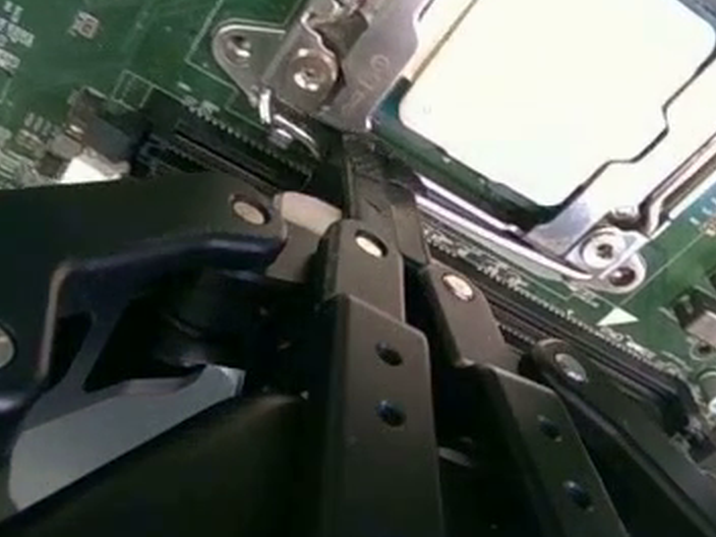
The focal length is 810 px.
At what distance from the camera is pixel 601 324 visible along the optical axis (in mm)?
186

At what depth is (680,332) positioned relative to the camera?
0.187 meters

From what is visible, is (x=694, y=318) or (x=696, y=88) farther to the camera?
(x=694, y=318)

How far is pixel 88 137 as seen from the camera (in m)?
0.135

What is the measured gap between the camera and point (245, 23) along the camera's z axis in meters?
0.140

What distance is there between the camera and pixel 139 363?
104 mm

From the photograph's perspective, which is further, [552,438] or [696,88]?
[696,88]

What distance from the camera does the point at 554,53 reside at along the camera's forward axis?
0.448 ft

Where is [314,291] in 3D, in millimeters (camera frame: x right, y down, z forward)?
(-6, 3, 108)

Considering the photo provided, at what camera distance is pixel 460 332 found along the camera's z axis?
11.4cm

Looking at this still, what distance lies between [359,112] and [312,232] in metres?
0.031

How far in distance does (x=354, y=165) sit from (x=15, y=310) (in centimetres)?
8.0

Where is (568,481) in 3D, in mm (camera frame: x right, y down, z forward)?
(22, 22, 88)

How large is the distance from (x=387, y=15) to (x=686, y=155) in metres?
0.063

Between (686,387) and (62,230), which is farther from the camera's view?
(686,387)

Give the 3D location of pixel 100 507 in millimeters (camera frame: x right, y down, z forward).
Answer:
(-21, 19, 65)

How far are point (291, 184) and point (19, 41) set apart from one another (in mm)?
57

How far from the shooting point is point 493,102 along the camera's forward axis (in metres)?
0.142

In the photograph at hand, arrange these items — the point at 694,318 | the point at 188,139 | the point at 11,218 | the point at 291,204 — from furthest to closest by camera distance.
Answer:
the point at 694,318, the point at 188,139, the point at 291,204, the point at 11,218

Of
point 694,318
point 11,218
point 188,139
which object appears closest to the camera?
point 11,218

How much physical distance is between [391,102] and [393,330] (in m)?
0.060

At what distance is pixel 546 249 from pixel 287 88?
0.063 m

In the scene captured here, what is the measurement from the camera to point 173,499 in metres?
0.069
